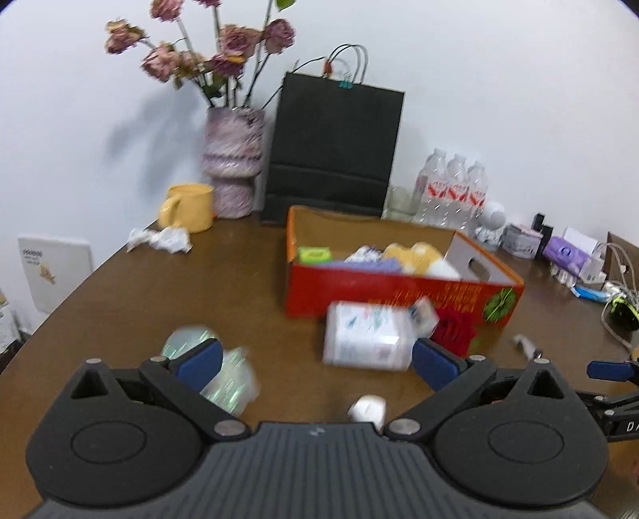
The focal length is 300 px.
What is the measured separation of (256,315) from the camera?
0.34m

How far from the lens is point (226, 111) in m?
0.52

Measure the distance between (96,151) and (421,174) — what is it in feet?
2.98

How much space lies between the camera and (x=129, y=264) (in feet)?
1.29

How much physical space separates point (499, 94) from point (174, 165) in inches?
35.86

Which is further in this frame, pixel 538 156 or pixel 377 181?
pixel 538 156

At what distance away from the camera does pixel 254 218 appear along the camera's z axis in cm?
65.9

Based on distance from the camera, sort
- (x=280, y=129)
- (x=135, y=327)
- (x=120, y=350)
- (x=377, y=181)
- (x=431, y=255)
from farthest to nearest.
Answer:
(x=377, y=181)
(x=280, y=129)
(x=431, y=255)
(x=135, y=327)
(x=120, y=350)

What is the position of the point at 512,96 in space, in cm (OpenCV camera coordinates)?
(55.9, -49.4, 62.1)

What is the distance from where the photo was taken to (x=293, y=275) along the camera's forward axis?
0.31 meters

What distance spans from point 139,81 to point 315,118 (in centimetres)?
50.3

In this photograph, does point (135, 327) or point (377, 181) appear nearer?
point (135, 327)

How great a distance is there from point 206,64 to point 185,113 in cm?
20.3

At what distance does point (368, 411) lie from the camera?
223 mm

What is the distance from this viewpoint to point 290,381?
0.26 m

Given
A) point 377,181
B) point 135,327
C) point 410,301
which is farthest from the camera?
point 377,181

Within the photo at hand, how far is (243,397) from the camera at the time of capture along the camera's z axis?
0.650 ft

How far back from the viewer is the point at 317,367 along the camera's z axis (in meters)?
0.28

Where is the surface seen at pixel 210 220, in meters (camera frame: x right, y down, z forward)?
(-0.216, -0.093, 0.565)

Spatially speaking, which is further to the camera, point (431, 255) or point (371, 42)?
point (371, 42)

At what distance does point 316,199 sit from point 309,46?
0.39m

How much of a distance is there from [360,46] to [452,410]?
76.8cm

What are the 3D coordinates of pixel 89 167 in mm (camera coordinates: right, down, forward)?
(-670, -291, 646)
